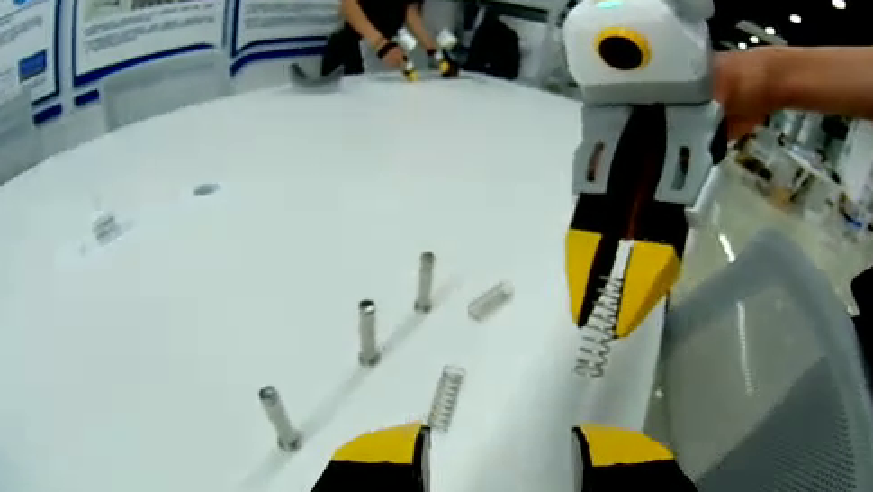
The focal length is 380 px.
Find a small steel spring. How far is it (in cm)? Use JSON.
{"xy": [607, 316], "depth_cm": 17.7}
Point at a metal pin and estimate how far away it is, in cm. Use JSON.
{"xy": [272, 402], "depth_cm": 16.9}
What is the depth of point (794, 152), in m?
4.449
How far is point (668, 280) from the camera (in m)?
0.167
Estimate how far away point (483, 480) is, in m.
0.215
